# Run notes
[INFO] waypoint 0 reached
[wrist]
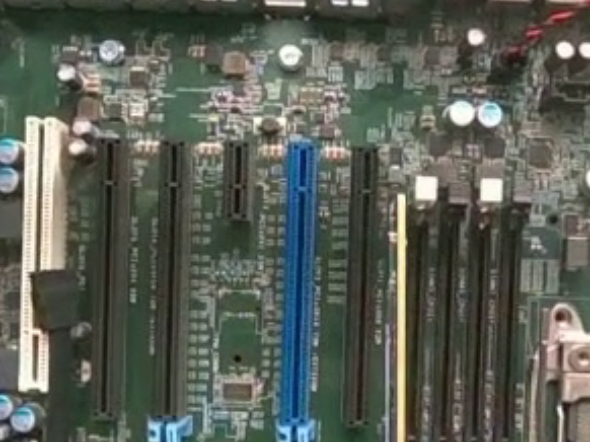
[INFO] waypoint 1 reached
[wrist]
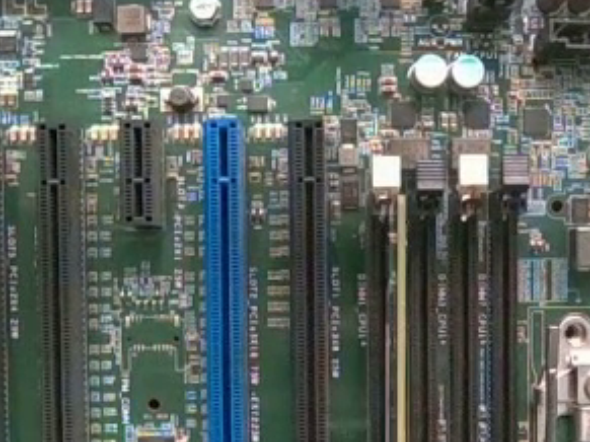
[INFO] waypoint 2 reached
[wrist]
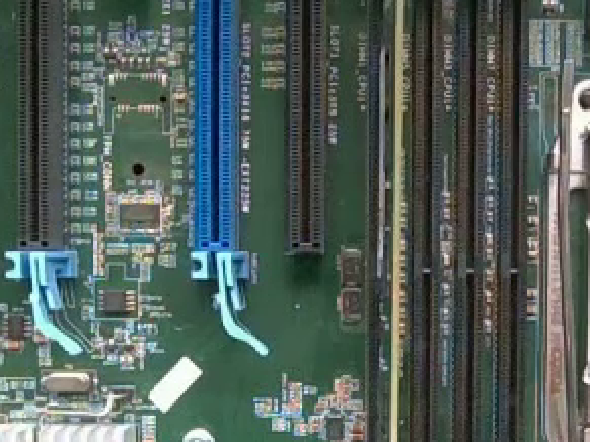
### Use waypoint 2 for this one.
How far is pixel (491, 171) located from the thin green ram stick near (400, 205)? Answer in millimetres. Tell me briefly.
24 millimetres

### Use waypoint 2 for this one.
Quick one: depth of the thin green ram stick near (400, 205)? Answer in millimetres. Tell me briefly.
Depth: 185 millimetres.

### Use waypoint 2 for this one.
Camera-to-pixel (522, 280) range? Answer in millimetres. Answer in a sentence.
I'd say 185 millimetres.

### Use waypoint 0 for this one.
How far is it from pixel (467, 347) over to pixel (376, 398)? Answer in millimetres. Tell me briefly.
Looks like 34 millimetres.

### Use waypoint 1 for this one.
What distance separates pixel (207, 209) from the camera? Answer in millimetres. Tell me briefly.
197 millimetres, roughly.

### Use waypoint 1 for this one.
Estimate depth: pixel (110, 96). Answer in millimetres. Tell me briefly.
207 millimetres from the camera.

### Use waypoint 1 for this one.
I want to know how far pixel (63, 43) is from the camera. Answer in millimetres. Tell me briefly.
Around 209 millimetres.

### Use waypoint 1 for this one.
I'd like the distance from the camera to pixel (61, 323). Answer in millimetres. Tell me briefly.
Close to 201 millimetres.

